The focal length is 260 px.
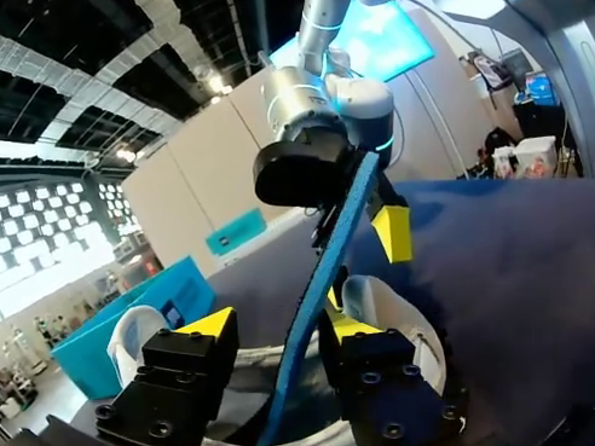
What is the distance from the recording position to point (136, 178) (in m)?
2.293

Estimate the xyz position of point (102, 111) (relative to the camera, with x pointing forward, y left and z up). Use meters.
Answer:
(5.172, 5.501, 3.135)

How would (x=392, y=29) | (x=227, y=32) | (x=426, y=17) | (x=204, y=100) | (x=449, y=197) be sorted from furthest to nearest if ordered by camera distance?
(x=204, y=100)
(x=227, y=32)
(x=426, y=17)
(x=392, y=29)
(x=449, y=197)

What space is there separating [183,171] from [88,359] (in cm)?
220.9

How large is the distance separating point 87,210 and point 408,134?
28.203 feet

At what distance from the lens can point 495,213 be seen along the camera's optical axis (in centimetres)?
28.5

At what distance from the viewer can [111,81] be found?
4178mm

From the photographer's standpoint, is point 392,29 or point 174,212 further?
point 174,212

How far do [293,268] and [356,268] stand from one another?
0.199 m

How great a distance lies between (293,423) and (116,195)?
914.3 cm

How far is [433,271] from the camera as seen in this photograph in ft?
0.910

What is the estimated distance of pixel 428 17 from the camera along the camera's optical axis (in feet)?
6.187

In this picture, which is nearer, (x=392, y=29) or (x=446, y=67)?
(x=392, y=29)

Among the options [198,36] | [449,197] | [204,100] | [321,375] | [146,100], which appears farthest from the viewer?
[204,100]

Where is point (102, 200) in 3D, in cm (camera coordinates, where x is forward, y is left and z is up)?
(659.4, 638.8, 69.7)

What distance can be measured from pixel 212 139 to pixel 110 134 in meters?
6.887

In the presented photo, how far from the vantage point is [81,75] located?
3.267 metres

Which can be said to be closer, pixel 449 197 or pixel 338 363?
pixel 338 363

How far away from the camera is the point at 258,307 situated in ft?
1.534

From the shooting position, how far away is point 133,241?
11.195 ft

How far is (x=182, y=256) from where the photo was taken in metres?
2.443

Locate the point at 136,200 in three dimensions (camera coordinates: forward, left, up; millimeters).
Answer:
(2345, 1726, 234)

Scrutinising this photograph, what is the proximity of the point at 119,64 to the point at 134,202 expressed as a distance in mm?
4270
